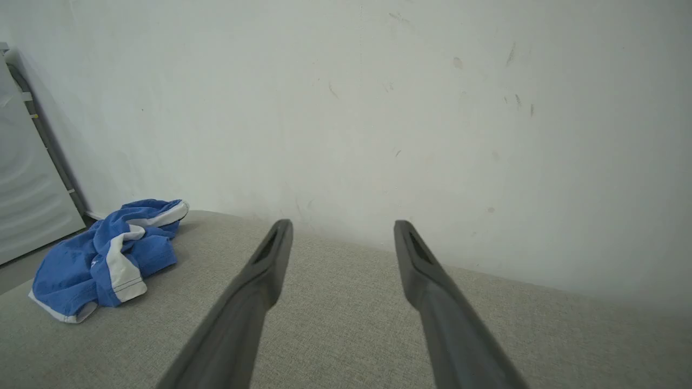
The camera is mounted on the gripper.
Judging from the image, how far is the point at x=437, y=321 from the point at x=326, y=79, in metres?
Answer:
Approx. 0.435 meters
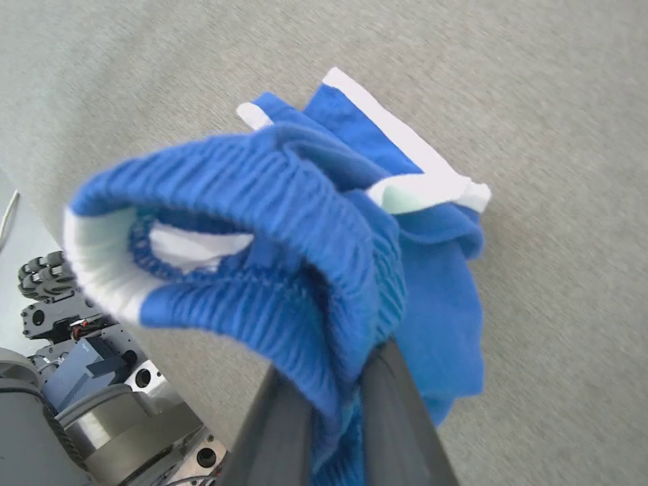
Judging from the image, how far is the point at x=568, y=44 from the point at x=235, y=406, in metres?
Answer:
Approx. 0.339 meters
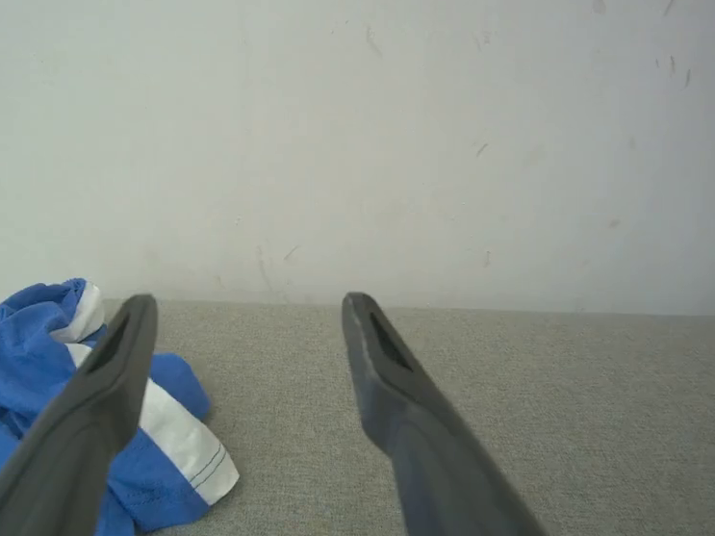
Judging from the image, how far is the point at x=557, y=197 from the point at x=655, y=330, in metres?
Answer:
Approx. 0.167 meters
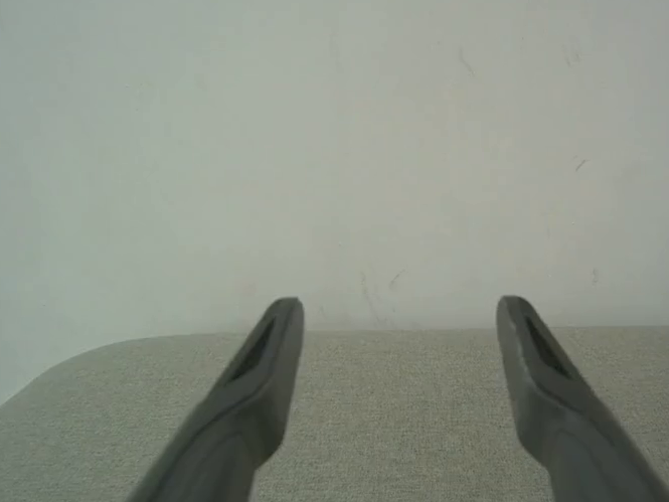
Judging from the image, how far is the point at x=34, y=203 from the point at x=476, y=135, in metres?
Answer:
Approx. 0.492 meters
